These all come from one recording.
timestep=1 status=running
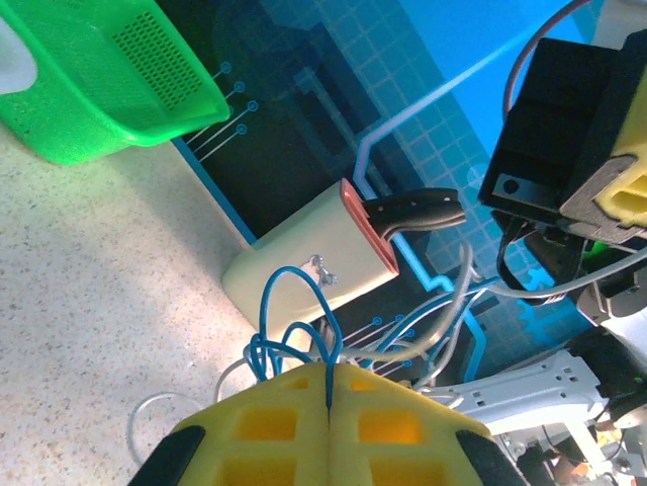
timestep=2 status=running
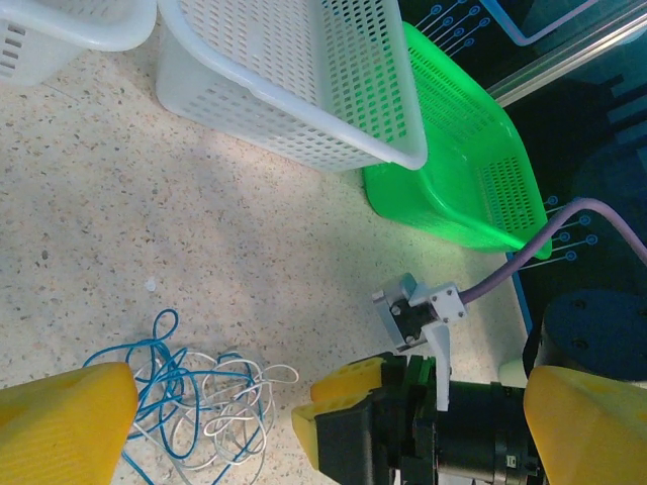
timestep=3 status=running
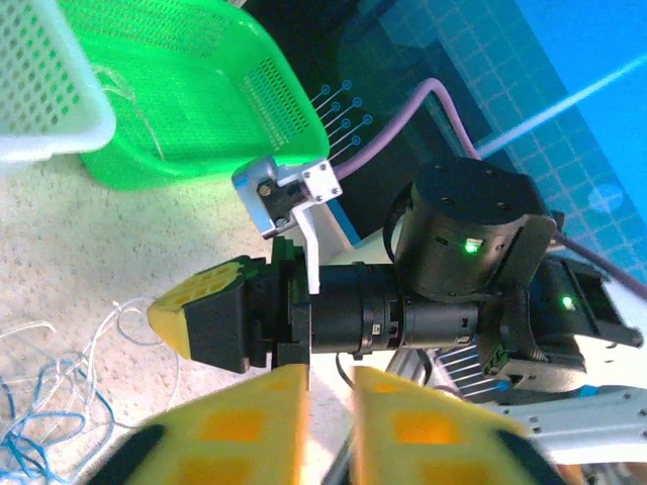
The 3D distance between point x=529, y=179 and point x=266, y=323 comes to 16.8 cm.
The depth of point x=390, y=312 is 23.4 cm.
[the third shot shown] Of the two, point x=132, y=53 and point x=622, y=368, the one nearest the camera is point x=622, y=368.
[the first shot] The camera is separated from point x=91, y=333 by 31.8 cm.
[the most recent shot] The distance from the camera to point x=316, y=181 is 19.8 cm.
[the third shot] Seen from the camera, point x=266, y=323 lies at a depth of 23.5 cm.
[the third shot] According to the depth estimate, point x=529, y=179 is 21.0 cm from the camera.
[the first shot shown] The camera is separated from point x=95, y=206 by 40.1 cm.
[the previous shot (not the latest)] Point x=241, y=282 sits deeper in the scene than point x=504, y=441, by 10.1 cm.
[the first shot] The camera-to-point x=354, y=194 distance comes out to 55.5 cm.
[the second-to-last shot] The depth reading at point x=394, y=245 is 48.6 cm.
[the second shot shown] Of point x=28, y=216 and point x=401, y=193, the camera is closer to point x=28, y=216.
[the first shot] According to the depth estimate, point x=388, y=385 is 7.9 cm from the camera.
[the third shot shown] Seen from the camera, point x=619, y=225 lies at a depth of 58.8 cm.
